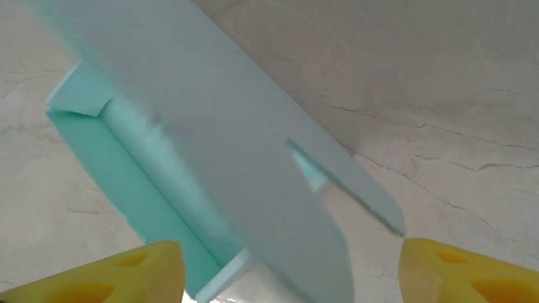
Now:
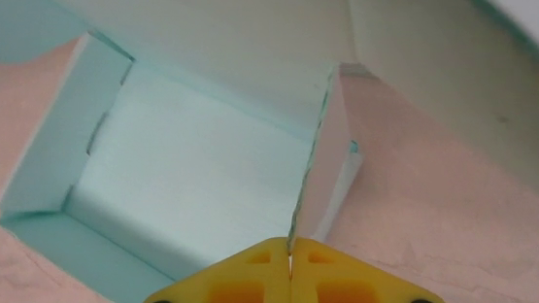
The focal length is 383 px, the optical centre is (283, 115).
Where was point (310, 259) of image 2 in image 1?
on the gripper
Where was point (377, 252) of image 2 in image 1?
[341, 101]
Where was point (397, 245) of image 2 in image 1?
[358, 93]
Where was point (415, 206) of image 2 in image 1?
[375, 60]
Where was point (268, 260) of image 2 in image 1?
on the gripper
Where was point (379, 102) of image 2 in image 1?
out of view
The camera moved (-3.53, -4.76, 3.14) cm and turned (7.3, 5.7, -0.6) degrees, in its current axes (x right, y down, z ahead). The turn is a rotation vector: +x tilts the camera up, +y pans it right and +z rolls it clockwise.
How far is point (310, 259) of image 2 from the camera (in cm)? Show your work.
In image 1: it moves with the camera, so can't triangulate
Estimated depth ≈ 8.0 cm
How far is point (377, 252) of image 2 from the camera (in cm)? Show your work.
In image 1: (341, 101)
Lens distortion: small
Without the rotation = (341, 101) rotated by (-7.3, -5.7, 0.6) degrees = (302, 150)
Parallax in y = 150 − 252 = -102 px
Pixels from centre = 150 − 115 = 35 px
Depth = (focal length × move down − pixels from centre × move ahead) / parallax = (383 × (-4.76) − 35 × 3.14) / (-102) = (-1823.08 − 109.9) / (-102) = -1932.98 / (-102) = 19.0 cm
